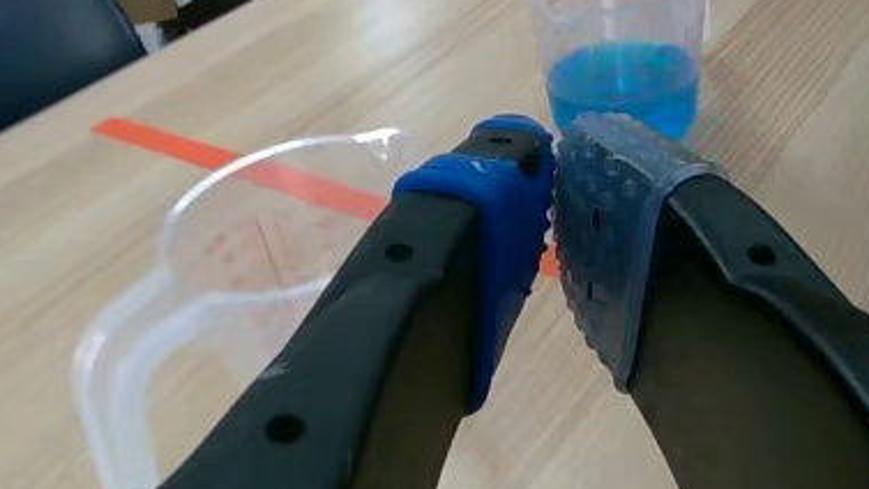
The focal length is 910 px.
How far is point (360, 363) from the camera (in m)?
0.074
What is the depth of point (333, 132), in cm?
54.3
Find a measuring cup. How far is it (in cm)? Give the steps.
Pixel: (621, 14)
Edges: (535, 35), (706, 35)
Span in the image = 706 - 535 = 171 px
Actual span: about 8.2 cm
Depth = focal length * actual span / span in the image = 910 * 8.2 / 171 = 43.6 cm
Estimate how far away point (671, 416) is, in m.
0.100
